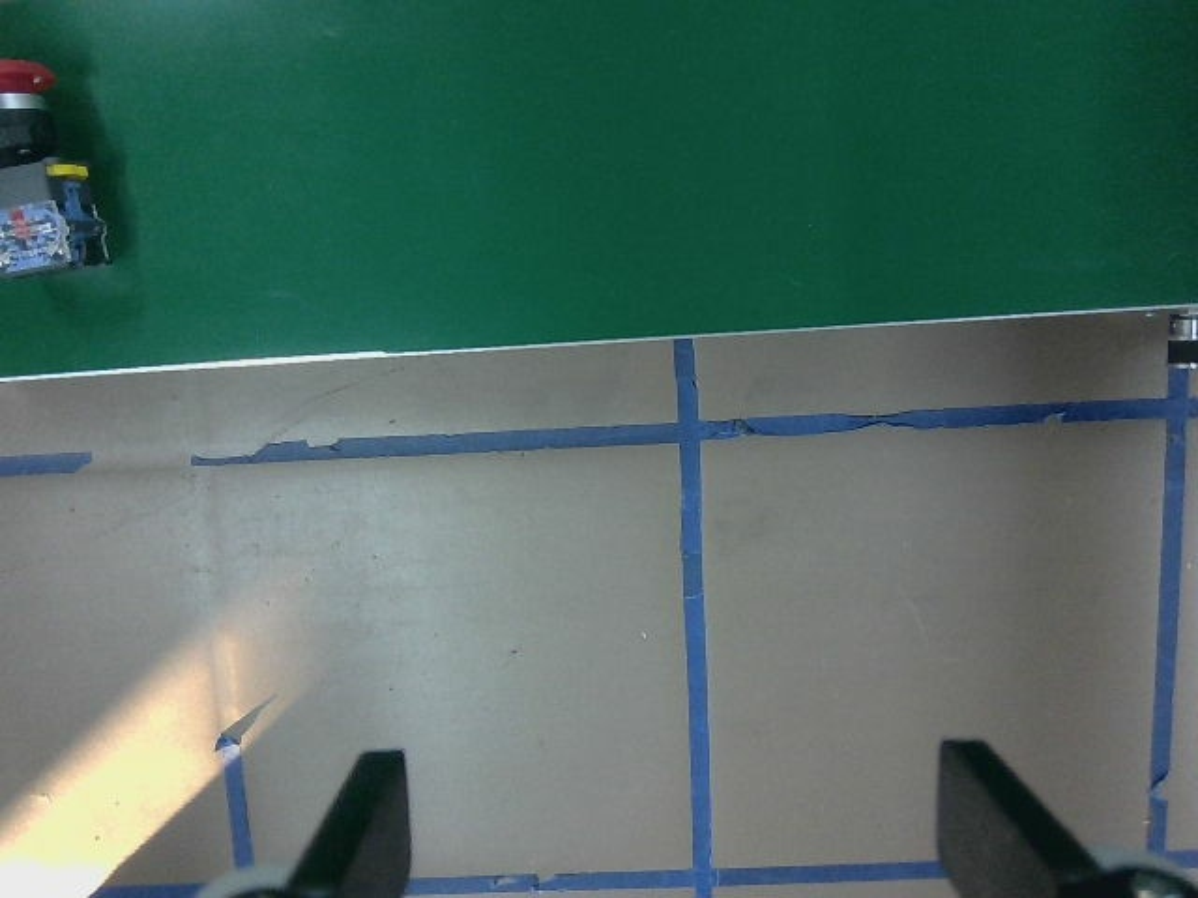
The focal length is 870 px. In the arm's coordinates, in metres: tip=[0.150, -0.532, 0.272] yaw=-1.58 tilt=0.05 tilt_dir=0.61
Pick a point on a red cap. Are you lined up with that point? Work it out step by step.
Red cap: at (23, 75)
Spot straight below the gripper: (643, 523)
Gap right in the image ≈ -0.231 m
Gap up in the image ≈ 0.193 m
Image right, in the arm's axes = (cos(yaw), sin(yaw)) = (cos(-1.58), sin(-1.58)) = (-0.009, -1.000)
Image up, in the arm's axes = (-sin(yaw), cos(yaw)) = (1.000, -0.009)
Move = gap right · image right + gap up · image up = -0.231 · (-0.009, -1.000) + 0.193 · (1.000, -0.009) = (0.195, 0.229) m
Goal = tip + move = (0.150, -0.532) + (0.195, 0.229) = (0.345, -0.303) m
Distance to move = √(0.195² + 0.229²) = 0.301 m
Lined up (within 0.02 m)? 0.301 ≥ 0.02, so no
